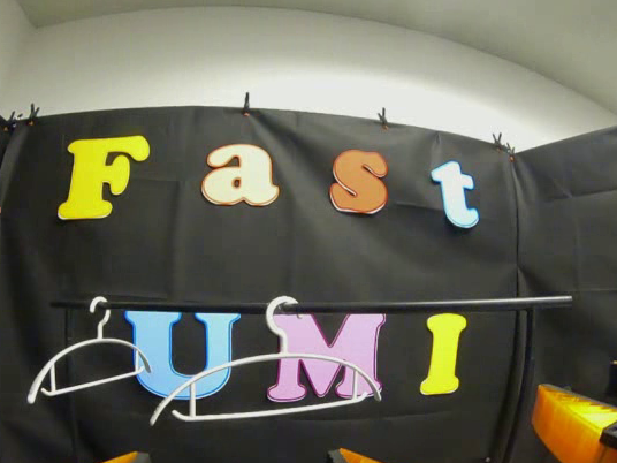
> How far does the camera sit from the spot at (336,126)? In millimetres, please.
1233
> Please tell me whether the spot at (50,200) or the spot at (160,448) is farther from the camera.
spot at (50,200)
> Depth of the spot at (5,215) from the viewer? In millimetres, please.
895
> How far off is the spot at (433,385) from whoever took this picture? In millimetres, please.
1010
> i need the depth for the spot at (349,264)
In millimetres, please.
1058
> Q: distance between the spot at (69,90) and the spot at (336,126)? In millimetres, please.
1272
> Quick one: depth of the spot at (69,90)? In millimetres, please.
1388
